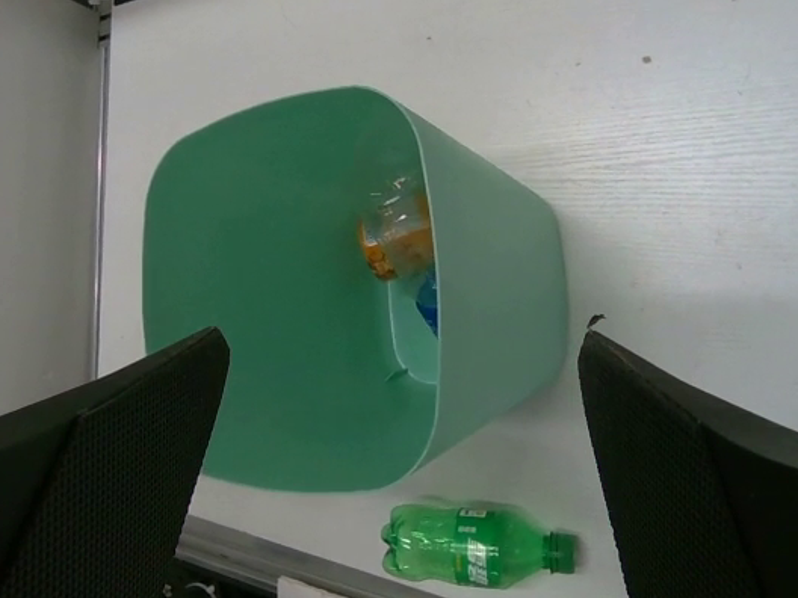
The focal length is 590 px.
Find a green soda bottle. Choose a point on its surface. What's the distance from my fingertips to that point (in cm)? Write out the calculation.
Where the fingertips would meet: at (401, 340), depth ~ 14.9 cm
Green soda bottle: at (472, 545), depth ~ 47.5 cm
Forward = object depth - fingertip depth = 47.5 - 14.9 = 32.6 cm
Right of the fingertips ~ 4.3 cm
Down from the fingertips ~ 20.2 cm
Straight-line distance = sqrt(forward**2 + right**2 + down**2) = sqrt(32.6**2 + 4.3**2 + 20.2**2) = 38.6 cm
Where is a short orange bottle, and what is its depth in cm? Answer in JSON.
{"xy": [392, 239], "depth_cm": 49.0}
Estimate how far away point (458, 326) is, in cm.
27.9
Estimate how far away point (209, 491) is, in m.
0.705
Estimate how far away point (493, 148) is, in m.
0.534
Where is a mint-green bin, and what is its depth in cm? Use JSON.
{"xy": [504, 281], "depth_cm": 33.7}
